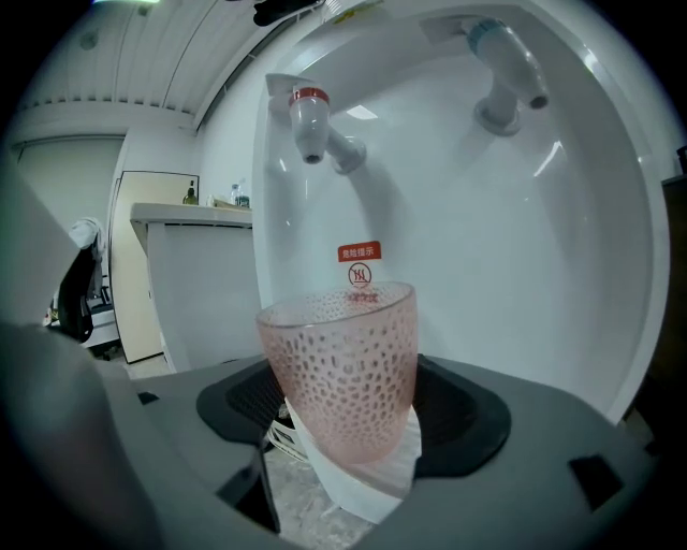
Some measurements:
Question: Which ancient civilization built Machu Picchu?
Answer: The Inca

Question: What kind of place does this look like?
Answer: An indoor room with white walls

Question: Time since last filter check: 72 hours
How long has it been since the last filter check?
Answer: It has been 72 hours since the last filter check.

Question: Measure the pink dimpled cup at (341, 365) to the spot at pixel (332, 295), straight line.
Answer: ~5.7 centimetres

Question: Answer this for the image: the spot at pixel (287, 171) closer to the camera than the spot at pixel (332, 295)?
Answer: No.

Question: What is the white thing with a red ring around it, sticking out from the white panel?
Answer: It is a tap on a water dispenser.

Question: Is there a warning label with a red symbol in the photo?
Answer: Yes, there is.

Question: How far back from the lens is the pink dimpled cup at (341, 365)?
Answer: 5.1 centimetres or so.

